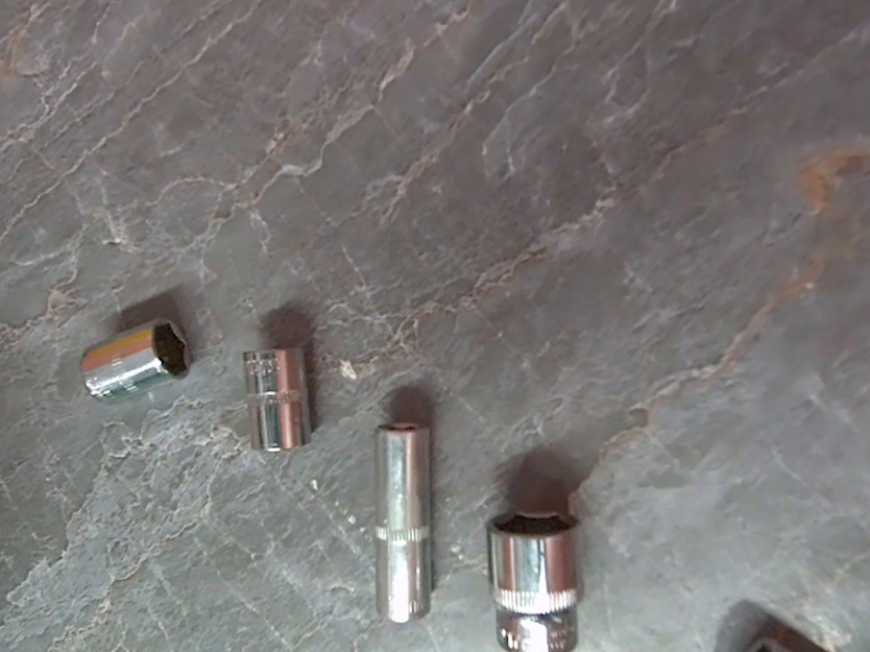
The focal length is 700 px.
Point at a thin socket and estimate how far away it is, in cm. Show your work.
Location: (401, 532)
Edge pixels: (401, 423), (404, 622)
Apparent span = sqrt((404 - 401)^2 + (622 - 423)^2) = 199 px
Physical span: about 4.9 cm
Depth = focal length * physical span / apparent span = 700 * 4.9 / 199 = 17.2 cm
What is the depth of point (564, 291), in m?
0.18
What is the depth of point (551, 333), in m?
0.19
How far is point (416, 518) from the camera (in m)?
0.18
